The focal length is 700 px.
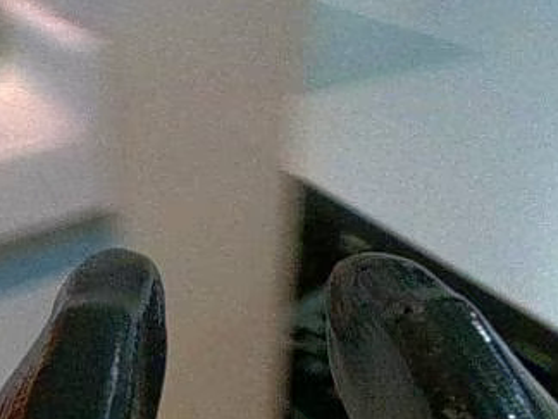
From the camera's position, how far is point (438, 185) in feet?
1.377

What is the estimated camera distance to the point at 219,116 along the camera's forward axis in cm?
29.8

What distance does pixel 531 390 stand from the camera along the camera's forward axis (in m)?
0.070

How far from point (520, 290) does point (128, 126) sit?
192mm

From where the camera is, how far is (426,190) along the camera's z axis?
0.413m

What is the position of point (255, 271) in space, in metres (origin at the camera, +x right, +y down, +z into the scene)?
(-0.012, 0.032, 0.358)

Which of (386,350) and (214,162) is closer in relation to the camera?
(386,350)

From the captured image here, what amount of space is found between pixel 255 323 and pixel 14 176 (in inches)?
6.66

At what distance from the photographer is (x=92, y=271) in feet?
0.285

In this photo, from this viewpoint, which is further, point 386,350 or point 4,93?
point 4,93

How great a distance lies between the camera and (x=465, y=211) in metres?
0.394

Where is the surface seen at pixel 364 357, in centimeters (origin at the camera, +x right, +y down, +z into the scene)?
(1.0, 1.9, 8.9)

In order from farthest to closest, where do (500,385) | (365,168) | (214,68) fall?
(365,168) > (214,68) > (500,385)

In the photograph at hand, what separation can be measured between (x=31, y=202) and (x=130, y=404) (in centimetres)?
21.3

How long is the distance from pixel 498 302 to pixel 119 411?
28.4 cm

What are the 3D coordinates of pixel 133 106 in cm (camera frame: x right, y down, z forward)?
(-5.7, -4.1, 27.0)

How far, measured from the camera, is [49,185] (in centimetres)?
26.2

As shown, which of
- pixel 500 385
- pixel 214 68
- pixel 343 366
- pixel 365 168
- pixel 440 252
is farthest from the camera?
pixel 365 168

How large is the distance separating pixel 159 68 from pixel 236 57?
0.036 m

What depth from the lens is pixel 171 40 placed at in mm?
267

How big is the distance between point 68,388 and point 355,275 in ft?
0.150

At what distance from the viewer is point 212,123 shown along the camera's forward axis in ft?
0.976

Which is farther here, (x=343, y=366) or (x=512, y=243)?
(x=512, y=243)
